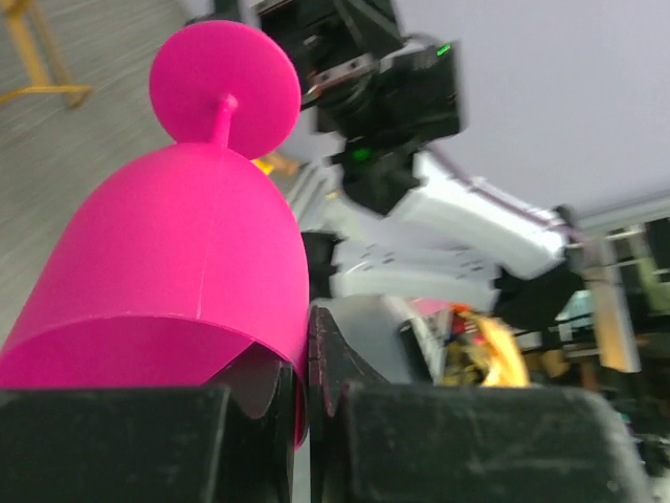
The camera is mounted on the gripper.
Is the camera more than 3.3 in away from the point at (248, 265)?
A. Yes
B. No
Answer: A
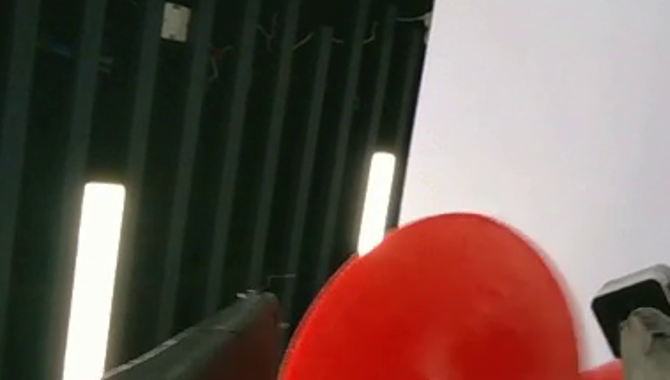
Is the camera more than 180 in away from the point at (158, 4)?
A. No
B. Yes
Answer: A
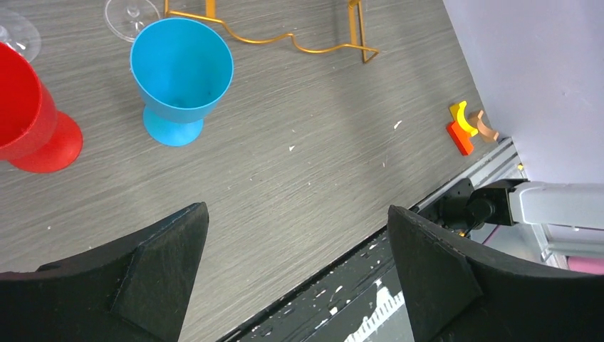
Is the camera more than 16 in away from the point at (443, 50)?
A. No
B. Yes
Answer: B
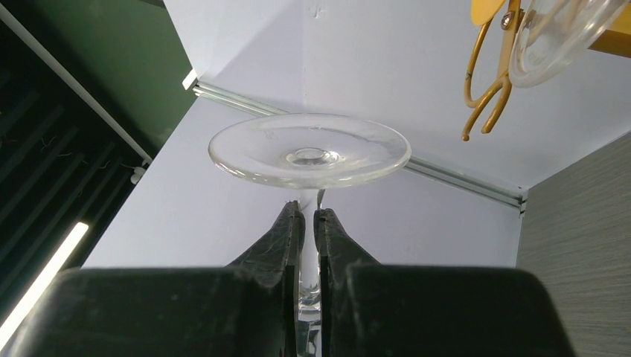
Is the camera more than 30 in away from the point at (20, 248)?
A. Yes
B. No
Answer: A
